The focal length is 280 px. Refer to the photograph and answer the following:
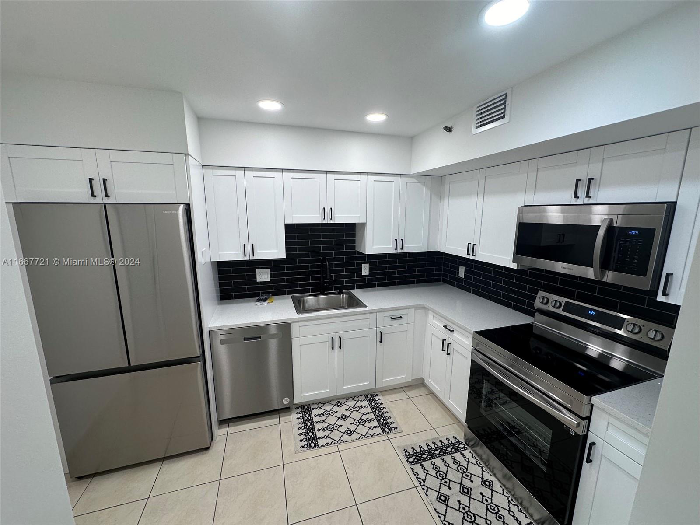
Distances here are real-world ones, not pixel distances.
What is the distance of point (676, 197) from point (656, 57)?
60 centimetres

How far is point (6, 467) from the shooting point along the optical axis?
1.62 feet

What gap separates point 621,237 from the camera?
4.70ft

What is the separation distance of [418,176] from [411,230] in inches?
21.2

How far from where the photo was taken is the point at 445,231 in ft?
9.46

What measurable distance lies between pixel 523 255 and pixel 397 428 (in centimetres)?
165

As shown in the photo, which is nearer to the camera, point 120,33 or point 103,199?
point 120,33

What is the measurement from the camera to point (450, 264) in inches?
129

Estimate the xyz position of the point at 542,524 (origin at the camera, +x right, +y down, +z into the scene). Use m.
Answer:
(1.07, 1.45, 1.57)

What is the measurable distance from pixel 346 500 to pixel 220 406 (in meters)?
1.18

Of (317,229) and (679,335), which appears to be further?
(317,229)

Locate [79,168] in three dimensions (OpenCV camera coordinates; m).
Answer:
(-1.58, -0.55, 1.66)

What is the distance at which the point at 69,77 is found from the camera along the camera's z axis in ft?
5.06

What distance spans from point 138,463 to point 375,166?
2.96 meters

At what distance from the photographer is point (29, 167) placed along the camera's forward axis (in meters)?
1.60

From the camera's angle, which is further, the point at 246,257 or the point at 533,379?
the point at 246,257

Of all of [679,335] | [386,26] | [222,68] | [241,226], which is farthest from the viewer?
[241,226]

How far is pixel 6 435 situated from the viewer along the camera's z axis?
49 cm

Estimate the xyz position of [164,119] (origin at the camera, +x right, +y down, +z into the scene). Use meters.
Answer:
(-1.14, -0.88, 1.75)

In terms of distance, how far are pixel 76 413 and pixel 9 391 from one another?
74.4 inches

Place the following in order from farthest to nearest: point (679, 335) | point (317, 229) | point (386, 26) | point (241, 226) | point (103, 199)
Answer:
1. point (317, 229)
2. point (241, 226)
3. point (103, 199)
4. point (386, 26)
5. point (679, 335)

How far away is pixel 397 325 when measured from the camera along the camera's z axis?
262 centimetres

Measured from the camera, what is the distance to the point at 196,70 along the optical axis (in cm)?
148
